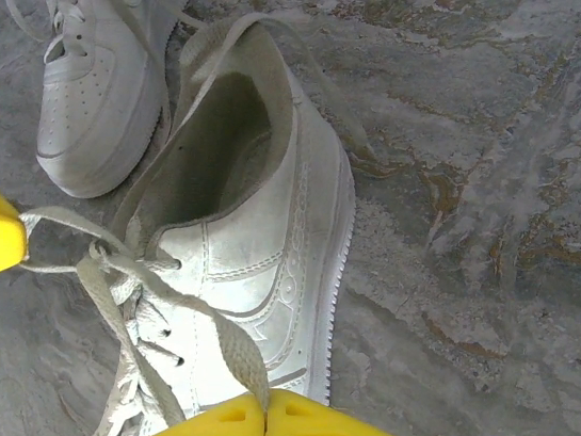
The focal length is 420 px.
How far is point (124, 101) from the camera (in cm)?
31.0
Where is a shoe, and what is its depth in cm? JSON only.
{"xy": [101, 101], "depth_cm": 29.9}
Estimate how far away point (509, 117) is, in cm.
22.7
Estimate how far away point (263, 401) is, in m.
0.084
